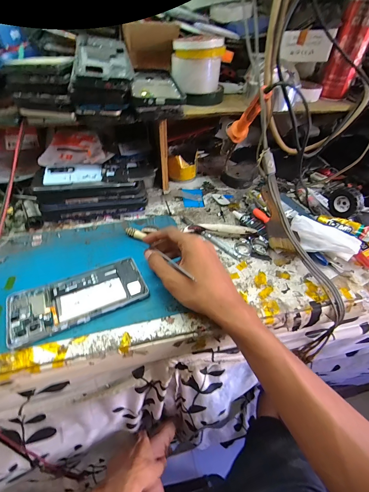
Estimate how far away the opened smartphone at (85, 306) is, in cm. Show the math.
Edges: (6, 325), (140, 273)
Actual size across the view ~ 17.5 cm
Size in the image = sqrt((140 - 6)**2 + (325 - 273)**2) = 144 px
Focal length ~ 250 px
Distance from the camera = focal length * actual size / size in the image = 250 * 17.5 / 144 = 30.4 cm
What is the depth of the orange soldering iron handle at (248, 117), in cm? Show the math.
Edges: (272, 92), (230, 140)
Actual size across the view ~ 9.9 cm
Size in the image = sqrt((272 - 230)**2 + (140 - 92)**2) = 64 px
Distance from the camera = focal length * actual size / size in the image = 250 * 9.9 / 64 = 38.7 cm
